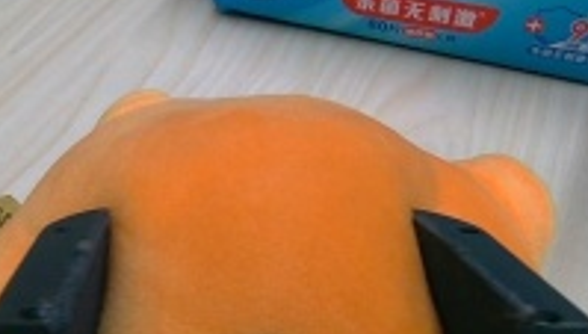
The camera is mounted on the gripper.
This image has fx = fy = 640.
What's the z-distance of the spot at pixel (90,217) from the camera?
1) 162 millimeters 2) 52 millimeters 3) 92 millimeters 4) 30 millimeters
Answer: 3
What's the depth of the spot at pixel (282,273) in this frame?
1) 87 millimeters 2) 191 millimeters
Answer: 1
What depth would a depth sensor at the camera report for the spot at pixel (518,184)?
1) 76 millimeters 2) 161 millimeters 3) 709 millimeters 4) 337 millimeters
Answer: 2
